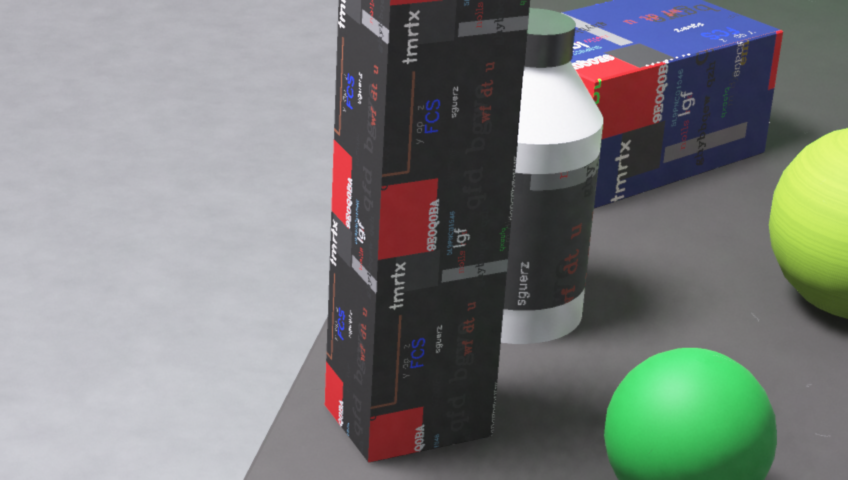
From the viewpoint of this photo, the surface at x=318, y=181 is 253.0 cm away.
The camera is separated from the surface at x=455, y=395 by 59.9 cm.
Seen from the camera, the surface at x=513, y=319 lies at a depth of 67.2 cm.
The surface at x=213, y=137 lies at roughly 265.4 cm from the camera.
The surface at x=653, y=209 and the surface at x=513, y=319 are 15.0 cm apart.
Of the surface at x=393, y=431 and the surface at x=653, y=209, the lower depth value goes to the surface at x=393, y=431.
